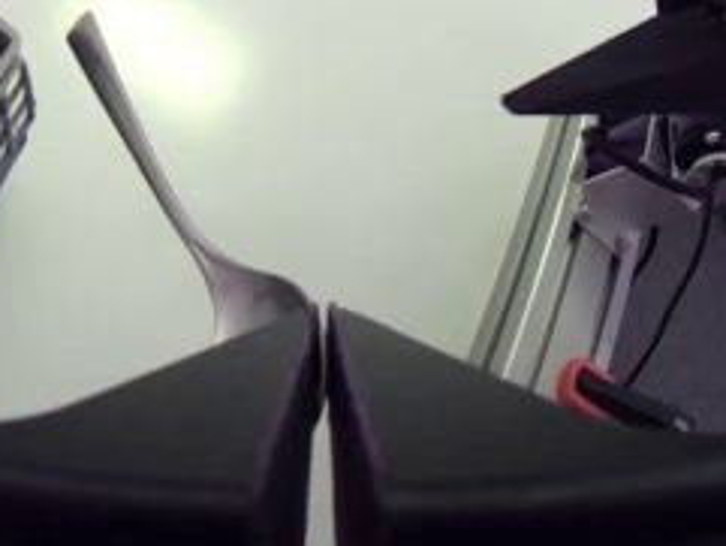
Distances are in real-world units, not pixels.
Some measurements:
1. Measure the straight-line distance from the spot at (x=456, y=173) to the spot at (x=534, y=61).
Somewhere around 5.1 inches.
2. Need depth of the spot at (x=700, y=348) from the camera.
65.3 inches from the camera.
3. Checking: how far is the spot at (x=4, y=345) from my camera right now?
Around 10.9 inches.
4. Checking: how far is the spot at (x=456, y=173) from my camera right now?
Around 16.7 inches.
5. distance from the spot at (x=700, y=348) to the spot at (x=4, y=345)?
Approximately 68.7 inches.
6. How far away does the spot at (x=534, y=61) sit from the point where this was shot?
Depth: 19.0 inches.
7. Which one's further back, the spot at (x=100, y=363) or the spot at (x=350, y=143)?
The spot at (x=350, y=143), it's more distant.
